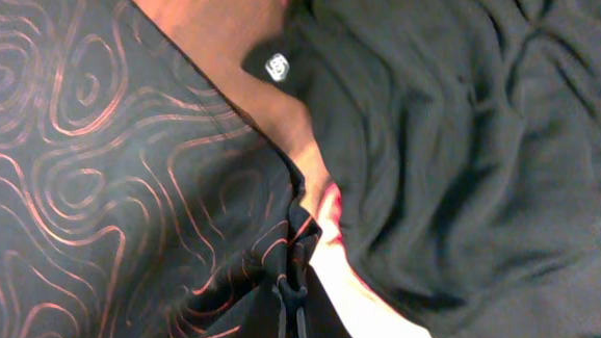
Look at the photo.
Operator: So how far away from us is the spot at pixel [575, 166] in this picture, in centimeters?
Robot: 22.2 centimeters.
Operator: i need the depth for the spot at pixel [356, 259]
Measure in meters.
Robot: 0.245 meters.
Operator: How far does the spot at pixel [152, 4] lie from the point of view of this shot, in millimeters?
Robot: 279 millimeters.
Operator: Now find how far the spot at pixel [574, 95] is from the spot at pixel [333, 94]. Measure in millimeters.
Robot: 161 millimeters.
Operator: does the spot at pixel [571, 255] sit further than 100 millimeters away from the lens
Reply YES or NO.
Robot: YES.
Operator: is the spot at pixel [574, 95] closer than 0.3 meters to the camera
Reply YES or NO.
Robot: YES.
